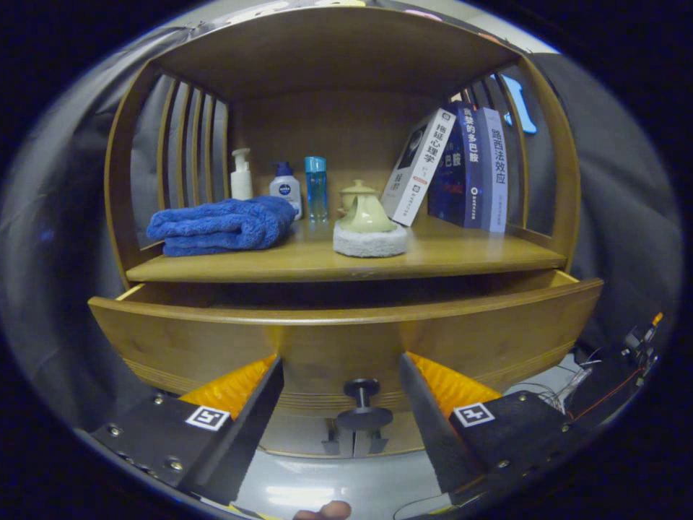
Q: Find the depth of the countertop at (453,256). (in inches) Digits only.
A: 8.5
Q: Which one is farther, camera-wise: the pale green teapot at (366,211) or the white pump bottle at (241,175)?
A: white pump bottle
Q: What is the true 3D distance from the countertop at (453,256) to the white pump bottle at (241,175)? (in inches) Digits only.
A: 16.6
Q: Report the depth value at the folded blue towel at (222,226). (in inches) Digits only.
A: 8.9
